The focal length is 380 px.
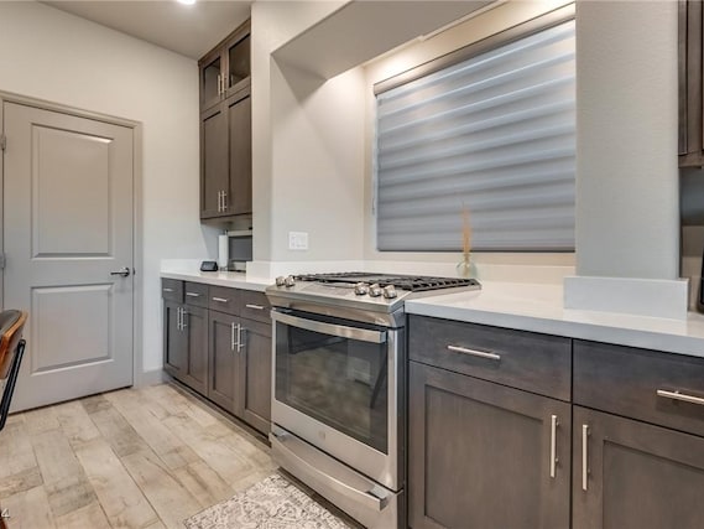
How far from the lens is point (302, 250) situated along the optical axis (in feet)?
8.37

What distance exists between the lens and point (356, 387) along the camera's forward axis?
1.60m

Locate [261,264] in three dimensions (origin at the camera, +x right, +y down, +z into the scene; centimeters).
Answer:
(-60, 0, 249)

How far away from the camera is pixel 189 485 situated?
1.78 m

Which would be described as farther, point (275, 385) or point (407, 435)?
point (275, 385)

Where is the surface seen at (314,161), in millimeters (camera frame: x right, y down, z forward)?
(-260, -707, 2602)

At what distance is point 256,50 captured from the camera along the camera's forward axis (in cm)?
251

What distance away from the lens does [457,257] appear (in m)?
2.30

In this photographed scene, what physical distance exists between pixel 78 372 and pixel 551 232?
10.8 feet

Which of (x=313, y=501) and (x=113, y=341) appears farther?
(x=113, y=341)

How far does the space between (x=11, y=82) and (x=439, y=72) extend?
9.23 feet

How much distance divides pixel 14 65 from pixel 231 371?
8.24 ft

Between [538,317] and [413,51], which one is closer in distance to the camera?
[538,317]

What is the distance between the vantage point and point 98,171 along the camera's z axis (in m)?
2.80

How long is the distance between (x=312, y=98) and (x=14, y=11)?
2064mm

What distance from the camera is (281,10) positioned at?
227 centimetres

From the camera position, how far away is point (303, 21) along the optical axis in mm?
2099

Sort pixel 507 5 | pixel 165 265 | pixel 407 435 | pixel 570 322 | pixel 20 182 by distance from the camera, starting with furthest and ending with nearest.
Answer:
pixel 165 265 > pixel 20 182 > pixel 507 5 > pixel 407 435 > pixel 570 322

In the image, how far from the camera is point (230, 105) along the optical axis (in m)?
2.90

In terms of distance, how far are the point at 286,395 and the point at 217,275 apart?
1250 mm

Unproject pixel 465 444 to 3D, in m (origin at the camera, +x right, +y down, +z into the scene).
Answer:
(0.38, 0.60, 1.29)

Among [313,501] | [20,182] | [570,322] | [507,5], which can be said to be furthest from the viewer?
[20,182]

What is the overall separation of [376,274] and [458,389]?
132 cm
